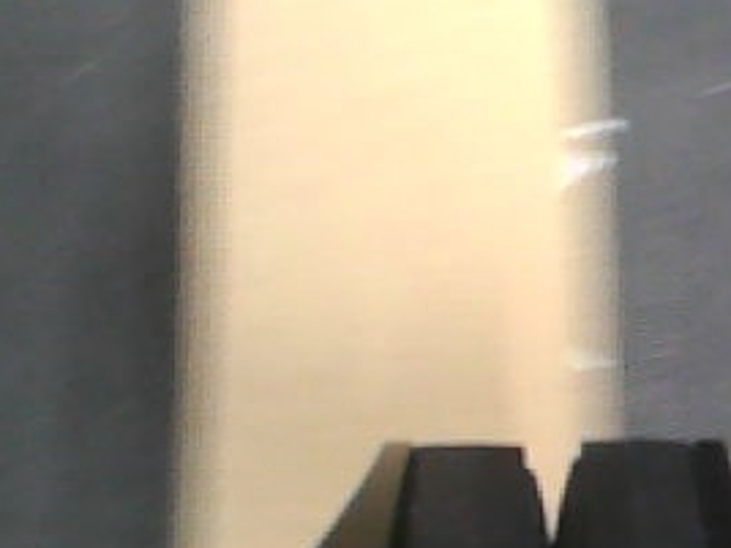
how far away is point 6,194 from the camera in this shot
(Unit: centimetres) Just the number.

36.1

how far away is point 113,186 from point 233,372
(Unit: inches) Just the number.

4.7

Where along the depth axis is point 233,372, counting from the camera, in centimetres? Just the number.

25.3

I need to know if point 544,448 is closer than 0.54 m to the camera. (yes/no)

Yes

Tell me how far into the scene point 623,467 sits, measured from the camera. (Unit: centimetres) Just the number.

10.3

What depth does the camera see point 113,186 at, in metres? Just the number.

0.358

